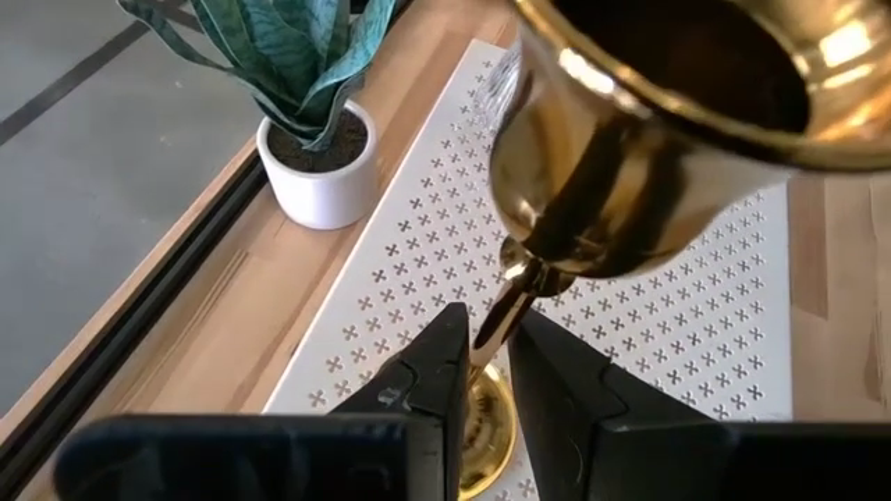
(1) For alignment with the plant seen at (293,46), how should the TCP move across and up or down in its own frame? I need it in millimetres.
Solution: 107 mm left, then 82 mm up
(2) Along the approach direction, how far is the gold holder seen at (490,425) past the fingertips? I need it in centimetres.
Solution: 5.6 cm
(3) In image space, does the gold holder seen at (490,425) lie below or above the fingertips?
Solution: below
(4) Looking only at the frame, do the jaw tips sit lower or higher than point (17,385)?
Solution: higher
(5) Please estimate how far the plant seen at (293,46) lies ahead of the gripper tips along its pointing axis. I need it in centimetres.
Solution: 20.9 cm
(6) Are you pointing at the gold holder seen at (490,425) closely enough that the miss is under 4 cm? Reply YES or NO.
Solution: NO
